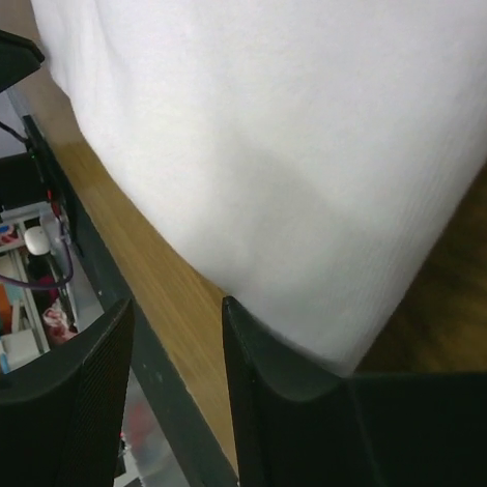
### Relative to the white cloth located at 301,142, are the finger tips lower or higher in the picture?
In the picture, the finger tips appear lower than the white cloth located at 301,142.

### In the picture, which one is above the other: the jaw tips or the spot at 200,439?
In the picture, the jaw tips are above the spot at 200,439.

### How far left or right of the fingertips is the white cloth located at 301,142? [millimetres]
Roughly 29 millimetres to the right for the white cloth located at 301,142.

